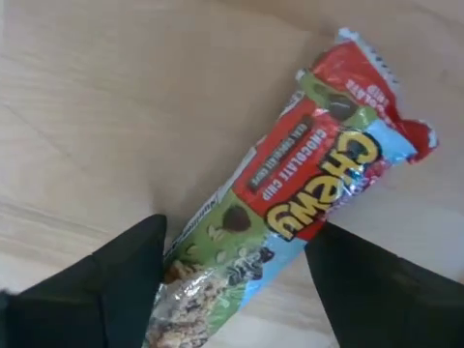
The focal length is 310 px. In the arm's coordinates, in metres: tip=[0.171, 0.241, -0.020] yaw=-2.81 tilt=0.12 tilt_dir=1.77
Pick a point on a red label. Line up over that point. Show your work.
Red label: at (288, 207)
Where the gripper would land: (239, 226)
Gap right in the image ~ 0.010 m
Gap up in the image ~ 0.021 m
Image right, in the arm's axes = (cos(yaw), sin(yaw)) = (cos(-2.81), sin(-2.81)) = (-0.946, -0.326)
Image up, in the arm's axes = (-sin(yaw), cos(yaw)) = (0.326, -0.946)
Move = gap right * image right + gap up * image up = 0.010 * (-0.946, -0.326) + 0.021 * (0.326, -0.946) = (-0.003, -0.023) m
Goal = tip + move = (0.171, 0.241) + (-0.003, -0.023) = (0.168, 0.218) m
Length of the move = sqrt((-0.003)**2 + (-0.023)**2) = 0.023 m
Already lined up (within 0.02 m)? 0.023 >= 0.02, so no
